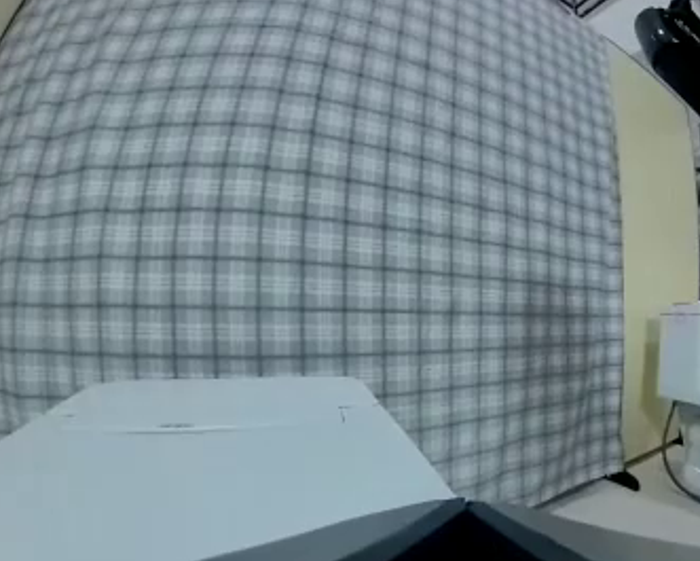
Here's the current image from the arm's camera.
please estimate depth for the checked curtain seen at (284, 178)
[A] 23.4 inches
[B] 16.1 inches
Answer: [A] 23.4 inches
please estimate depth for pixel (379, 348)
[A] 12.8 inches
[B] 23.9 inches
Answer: [B] 23.9 inches
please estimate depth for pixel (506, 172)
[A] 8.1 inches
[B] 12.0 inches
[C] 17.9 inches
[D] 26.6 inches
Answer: [D] 26.6 inches
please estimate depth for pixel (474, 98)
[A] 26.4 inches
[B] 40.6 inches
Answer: [A] 26.4 inches
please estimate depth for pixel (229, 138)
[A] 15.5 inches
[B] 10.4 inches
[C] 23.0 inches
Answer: [C] 23.0 inches
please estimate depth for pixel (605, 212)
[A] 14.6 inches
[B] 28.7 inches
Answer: [B] 28.7 inches
